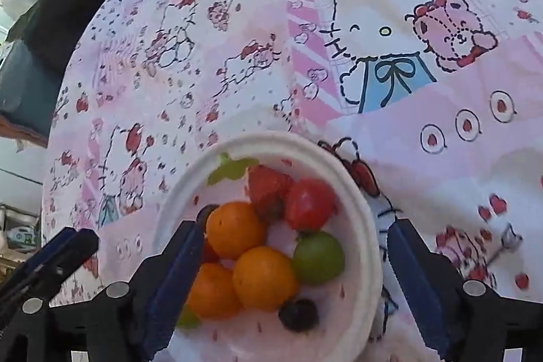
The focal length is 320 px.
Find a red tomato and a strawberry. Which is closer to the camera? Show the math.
Red tomato: pixel (309, 203), depth ≈ 18.6 cm
Strawberry: pixel (269, 187), depth ≈ 20.8 cm
Comparison: 18.6 < 20.8
Closer: red tomato
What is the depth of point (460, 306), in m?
0.067
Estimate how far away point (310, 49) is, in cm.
23.8
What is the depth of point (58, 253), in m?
0.148
